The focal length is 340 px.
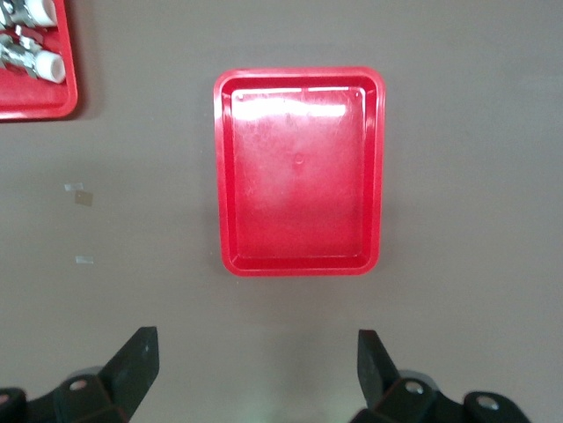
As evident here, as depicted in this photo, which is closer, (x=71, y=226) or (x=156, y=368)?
(x=156, y=368)

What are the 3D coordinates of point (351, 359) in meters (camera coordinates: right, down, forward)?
(0.128, 0.276, 0.641)

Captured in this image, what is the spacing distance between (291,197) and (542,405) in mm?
633

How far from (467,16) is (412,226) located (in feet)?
1.112

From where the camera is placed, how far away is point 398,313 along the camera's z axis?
62.1 cm

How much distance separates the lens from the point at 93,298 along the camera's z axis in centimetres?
62.3

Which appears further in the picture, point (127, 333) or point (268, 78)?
point (127, 333)

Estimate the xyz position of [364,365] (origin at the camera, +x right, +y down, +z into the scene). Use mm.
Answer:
(32, 61, 135)

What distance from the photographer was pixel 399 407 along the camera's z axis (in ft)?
0.314

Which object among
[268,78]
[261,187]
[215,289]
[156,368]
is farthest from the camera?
[215,289]

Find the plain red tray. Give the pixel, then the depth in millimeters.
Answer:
(299, 175), 572 millimeters

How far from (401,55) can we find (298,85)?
0.554 feet

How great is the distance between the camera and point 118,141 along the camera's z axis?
0.566 m

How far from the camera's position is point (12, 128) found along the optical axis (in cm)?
56.3

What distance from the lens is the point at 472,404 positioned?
96mm

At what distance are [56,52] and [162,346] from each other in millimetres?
531

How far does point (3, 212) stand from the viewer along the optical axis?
59.1 centimetres

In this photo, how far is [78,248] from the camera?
60.4 cm
